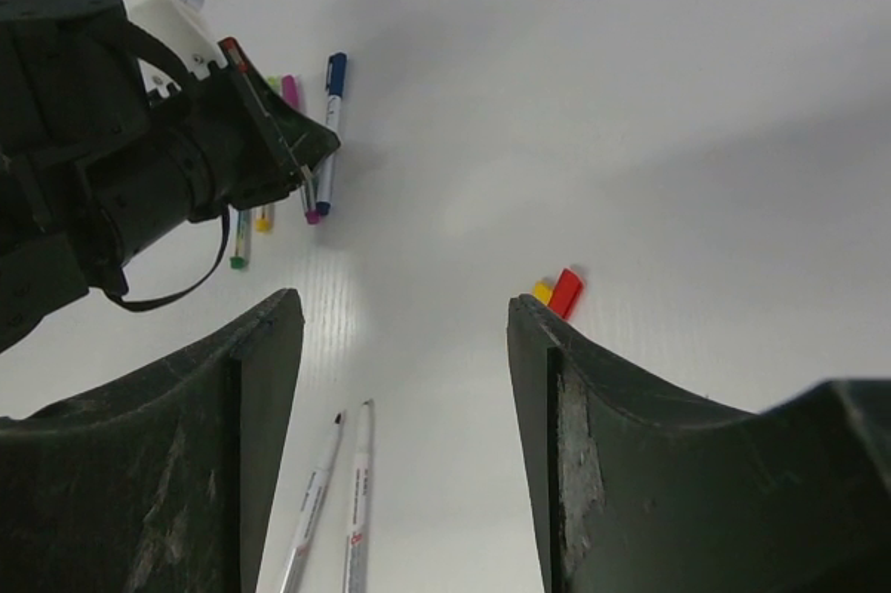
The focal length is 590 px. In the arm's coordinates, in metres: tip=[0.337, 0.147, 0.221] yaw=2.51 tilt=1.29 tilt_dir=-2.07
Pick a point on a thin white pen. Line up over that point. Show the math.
Thin white pen: at (313, 504)
Going straight down, the gripper lands at: (577, 391)
Gap right in the image ~ -0.168 m
Gap up in the image ~ -0.062 m
Image right, in the arm's axes = (cos(yaw), sin(yaw)) = (cos(2.51), sin(2.51)) = (-0.807, 0.590)
Image up, in the arm's axes = (-sin(yaw), cos(yaw)) = (-0.590, -0.807)
Move = gap right * image right + gap up * image up = -0.168 * (-0.807, 0.590) + (-0.062) * (-0.590, -0.807) = (0.172, -0.049) m
Goal = tip + move = (0.337, 0.147) + (0.172, -0.049) = (0.509, 0.098) m
Distance to move = sqrt(0.172**2 + (-0.049)**2) = 0.179 m
Already lined up (within 0.02 m)? 0.179 >= 0.02, so no
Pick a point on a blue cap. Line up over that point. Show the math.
Blue cap: at (338, 61)
Going straight down, the gripper lands at: (577, 391)
Gap right in the image ~ -0.165 m
Gap up in the image ~ 0.268 m
Image right, in the arm's axes = (cos(yaw), sin(yaw)) = (cos(2.51), sin(2.51)) = (-0.807, 0.590)
Image up, in the arm's axes = (-sin(yaw), cos(yaw)) = (-0.590, -0.807)
Move = gap right * image right + gap up * image up = -0.165 * (-0.807, 0.590) + 0.268 * (-0.590, -0.807) = (-0.025, -0.314) m
Goal = tip + move = (0.337, 0.147) + (-0.025, -0.314) = (0.312, -0.167) m
Distance to move = sqrt((-0.025)**2 + (-0.314)**2) = 0.315 m
Already lined up (within 0.02 m)? 0.315 >= 0.02, so no
